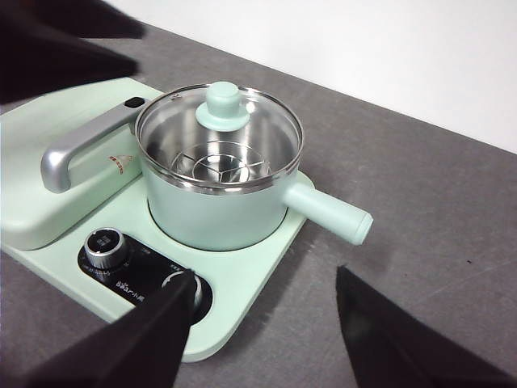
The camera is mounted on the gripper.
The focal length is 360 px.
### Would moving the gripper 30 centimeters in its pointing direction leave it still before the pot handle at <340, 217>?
no

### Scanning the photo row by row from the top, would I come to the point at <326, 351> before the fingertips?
no

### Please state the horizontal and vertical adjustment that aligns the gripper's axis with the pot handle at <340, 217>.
right by 6.6 centimeters, down by 6.5 centimeters

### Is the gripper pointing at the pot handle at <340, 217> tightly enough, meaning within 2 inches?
no

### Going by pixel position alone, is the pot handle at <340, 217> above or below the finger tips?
above

